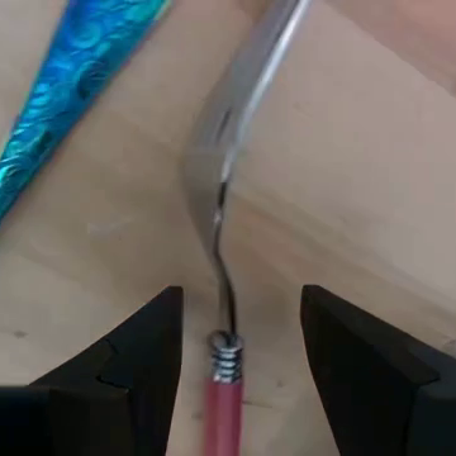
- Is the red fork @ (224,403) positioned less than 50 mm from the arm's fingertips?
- Yes.
